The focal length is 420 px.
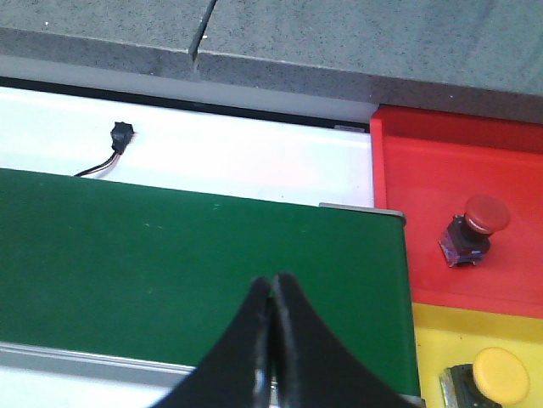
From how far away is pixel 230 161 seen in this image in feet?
1.62

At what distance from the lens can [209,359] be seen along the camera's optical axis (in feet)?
0.24

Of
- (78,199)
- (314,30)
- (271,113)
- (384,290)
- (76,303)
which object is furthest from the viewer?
(271,113)

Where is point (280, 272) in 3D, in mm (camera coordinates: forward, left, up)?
(336, -9, -63)

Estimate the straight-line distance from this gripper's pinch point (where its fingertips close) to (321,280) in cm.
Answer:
22.4

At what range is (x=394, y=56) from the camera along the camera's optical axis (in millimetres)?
477

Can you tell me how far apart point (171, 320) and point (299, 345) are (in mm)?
252

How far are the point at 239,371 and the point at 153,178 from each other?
0.42 metres

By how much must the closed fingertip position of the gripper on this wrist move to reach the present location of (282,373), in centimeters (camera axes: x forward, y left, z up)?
(-3.5, 0.0, -0.3)

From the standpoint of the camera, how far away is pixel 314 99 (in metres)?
0.51

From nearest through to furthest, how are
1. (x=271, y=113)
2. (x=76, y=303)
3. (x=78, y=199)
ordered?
1. (x=76, y=303)
2. (x=78, y=199)
3. (x=271, y=113)

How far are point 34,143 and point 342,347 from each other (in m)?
0.51

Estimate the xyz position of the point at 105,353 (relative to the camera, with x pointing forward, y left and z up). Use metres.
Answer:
(0.293, 0.113, -0.110)

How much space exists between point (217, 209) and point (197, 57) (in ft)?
0.64

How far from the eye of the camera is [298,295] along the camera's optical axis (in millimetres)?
98

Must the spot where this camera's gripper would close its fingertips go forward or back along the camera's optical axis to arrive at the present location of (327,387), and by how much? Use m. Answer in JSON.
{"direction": "back", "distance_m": 0.053}

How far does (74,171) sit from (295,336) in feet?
1.48

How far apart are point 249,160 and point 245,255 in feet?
0.59

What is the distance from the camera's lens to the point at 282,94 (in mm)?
511

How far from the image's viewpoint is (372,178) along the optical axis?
0.49 meters

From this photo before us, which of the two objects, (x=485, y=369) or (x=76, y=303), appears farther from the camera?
(x=76, y=303)

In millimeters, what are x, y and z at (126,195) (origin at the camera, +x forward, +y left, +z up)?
(370, 125, -1)

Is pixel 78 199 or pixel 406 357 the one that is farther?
pixel 78 199

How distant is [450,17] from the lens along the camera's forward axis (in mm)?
537

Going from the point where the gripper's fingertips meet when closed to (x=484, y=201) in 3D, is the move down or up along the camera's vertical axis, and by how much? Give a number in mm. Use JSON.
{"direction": "up", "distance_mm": 26}

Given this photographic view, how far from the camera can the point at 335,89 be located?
0.48m

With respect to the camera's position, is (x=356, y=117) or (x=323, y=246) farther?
(x=356, y=117)
